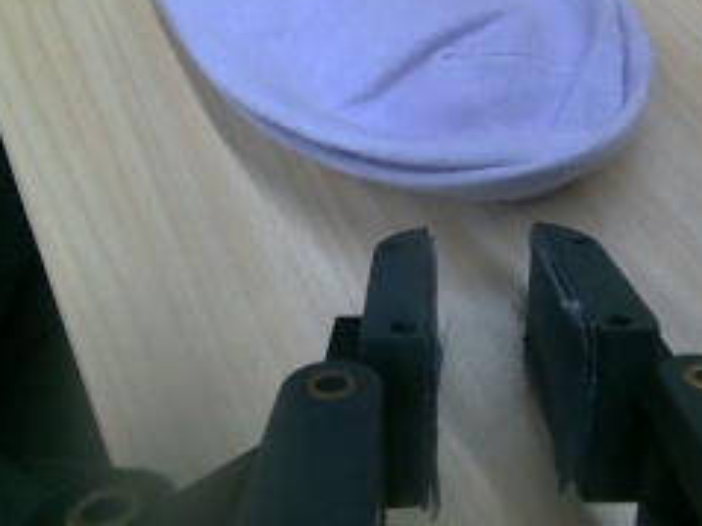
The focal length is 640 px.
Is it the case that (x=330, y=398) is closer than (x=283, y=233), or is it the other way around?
(x=330, y=398)

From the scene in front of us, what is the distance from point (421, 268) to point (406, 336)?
14mm

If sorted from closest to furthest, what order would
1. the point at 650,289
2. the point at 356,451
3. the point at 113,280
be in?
the point at 356,451 → the point at 650,289 → the point at 113,280

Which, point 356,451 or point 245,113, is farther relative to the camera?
point 245,113

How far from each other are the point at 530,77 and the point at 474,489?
78mm

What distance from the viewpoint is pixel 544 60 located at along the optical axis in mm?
124

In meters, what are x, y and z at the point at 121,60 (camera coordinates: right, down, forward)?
(-0.053, -0.048, 0.155)

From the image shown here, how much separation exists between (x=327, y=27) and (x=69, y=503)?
108mm

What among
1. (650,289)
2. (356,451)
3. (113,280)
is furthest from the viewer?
(113,280)

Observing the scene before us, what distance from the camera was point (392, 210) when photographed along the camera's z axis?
126 mm

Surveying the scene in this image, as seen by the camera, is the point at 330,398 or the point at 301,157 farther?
the point at 301,157

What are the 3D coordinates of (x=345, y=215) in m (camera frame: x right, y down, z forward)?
(-0.001, -0.009, 0.128)

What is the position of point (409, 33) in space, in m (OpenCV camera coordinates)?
(0.013, -0.049, 0.133)

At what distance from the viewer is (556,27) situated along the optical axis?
5.01 inches

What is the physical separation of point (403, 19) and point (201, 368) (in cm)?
8.3

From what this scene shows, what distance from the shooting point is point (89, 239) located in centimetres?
13.6

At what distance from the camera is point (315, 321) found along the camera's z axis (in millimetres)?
120

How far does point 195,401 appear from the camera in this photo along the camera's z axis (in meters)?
0.118

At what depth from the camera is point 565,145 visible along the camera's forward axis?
0.378 feet

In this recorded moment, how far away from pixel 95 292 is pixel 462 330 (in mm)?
72

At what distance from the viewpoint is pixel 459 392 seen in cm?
11.0

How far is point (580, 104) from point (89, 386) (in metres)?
0.106

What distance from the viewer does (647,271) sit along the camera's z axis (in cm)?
11.1
